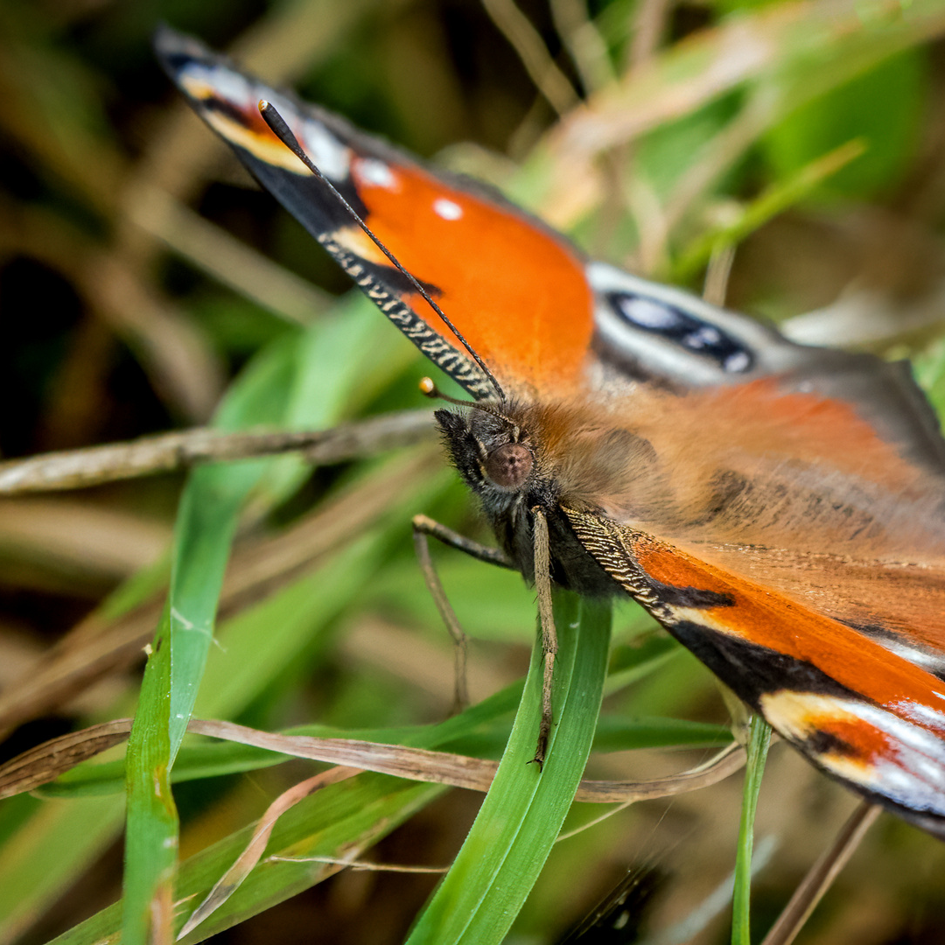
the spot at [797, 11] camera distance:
58 millimetres.
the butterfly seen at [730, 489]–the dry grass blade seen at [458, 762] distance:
14 millimetres.
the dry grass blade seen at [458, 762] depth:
36 millimetres.
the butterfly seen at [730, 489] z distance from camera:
43 millimetres.
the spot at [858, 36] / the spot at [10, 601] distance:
55 millimetres.
